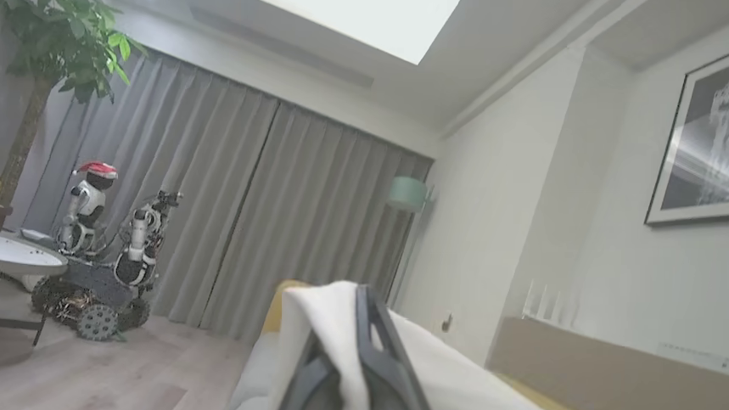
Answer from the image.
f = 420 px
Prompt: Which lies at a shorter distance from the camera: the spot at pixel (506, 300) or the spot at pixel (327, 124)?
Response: the spot at pixel (506, 300)

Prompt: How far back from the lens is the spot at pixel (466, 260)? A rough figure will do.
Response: approx. 2.3 meters

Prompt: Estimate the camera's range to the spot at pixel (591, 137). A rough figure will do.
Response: approx. 1.9 meters

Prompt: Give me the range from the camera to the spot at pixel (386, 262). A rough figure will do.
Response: approx. 3.6 meters

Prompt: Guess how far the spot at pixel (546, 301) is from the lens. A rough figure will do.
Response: approx. 1.7 meters

